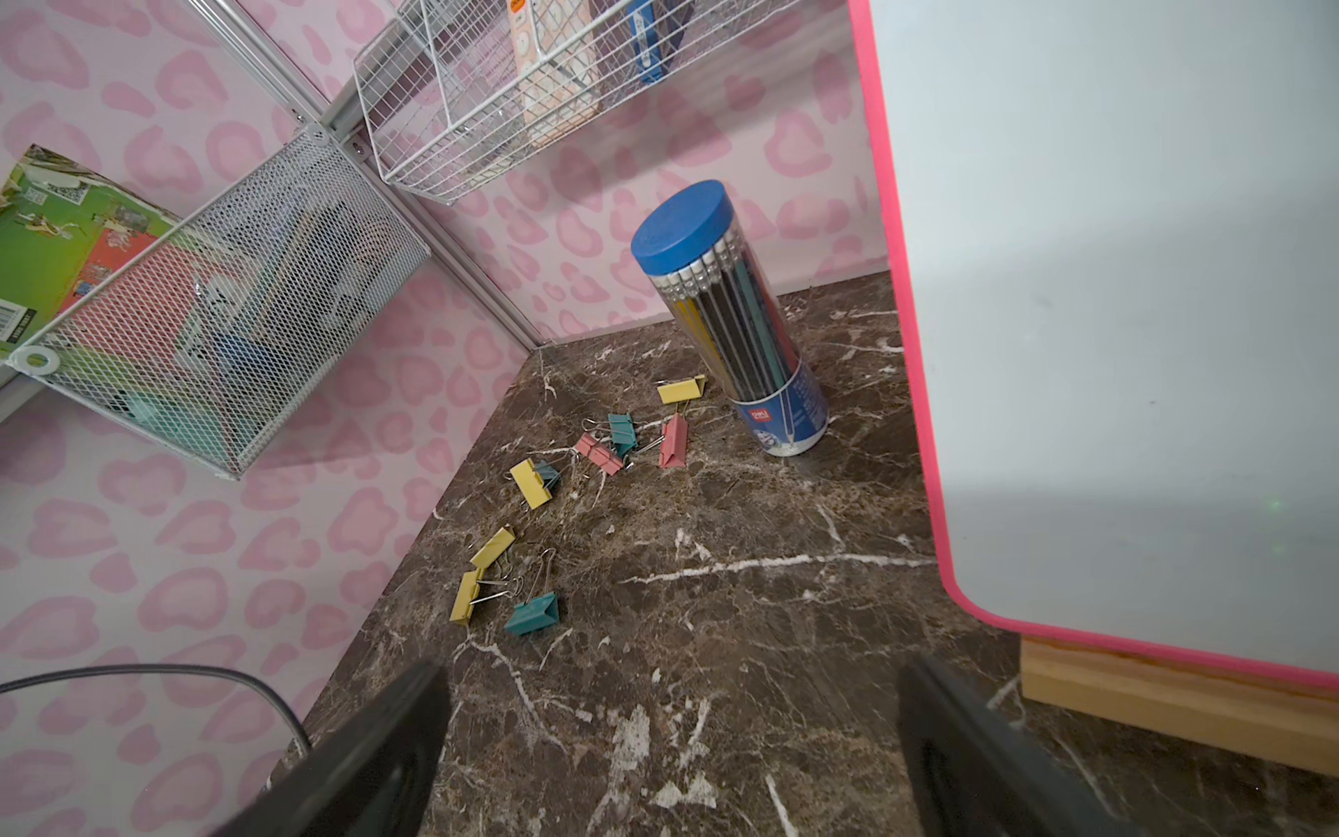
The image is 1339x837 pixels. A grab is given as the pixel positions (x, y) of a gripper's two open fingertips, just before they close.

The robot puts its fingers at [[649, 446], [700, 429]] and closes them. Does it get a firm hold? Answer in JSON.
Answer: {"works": true}

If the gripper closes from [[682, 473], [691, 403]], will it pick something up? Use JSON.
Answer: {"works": false, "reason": "slips"}

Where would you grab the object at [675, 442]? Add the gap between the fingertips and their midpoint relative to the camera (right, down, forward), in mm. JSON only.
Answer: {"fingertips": [[670, 477], [675, 409]], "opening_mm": 84, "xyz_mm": [9, 21, 485]}

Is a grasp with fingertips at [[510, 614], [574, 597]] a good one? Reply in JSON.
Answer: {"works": true}

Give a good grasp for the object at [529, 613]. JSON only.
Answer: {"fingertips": [[531, 645], [547, 588]]}

